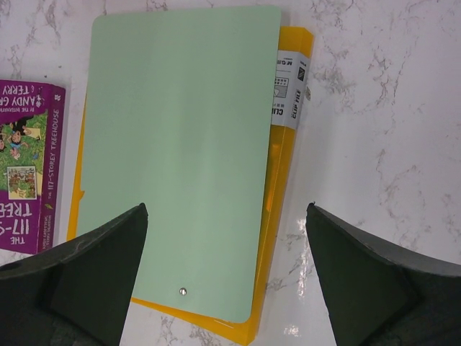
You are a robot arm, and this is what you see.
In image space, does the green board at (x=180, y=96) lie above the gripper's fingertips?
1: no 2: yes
2
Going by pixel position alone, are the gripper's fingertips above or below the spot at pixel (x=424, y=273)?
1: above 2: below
1
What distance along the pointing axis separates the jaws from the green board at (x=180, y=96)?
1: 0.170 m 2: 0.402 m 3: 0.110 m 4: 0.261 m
1
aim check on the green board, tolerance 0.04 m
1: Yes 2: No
2
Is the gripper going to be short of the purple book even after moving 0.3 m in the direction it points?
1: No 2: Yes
1
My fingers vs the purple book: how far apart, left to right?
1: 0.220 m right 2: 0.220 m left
2
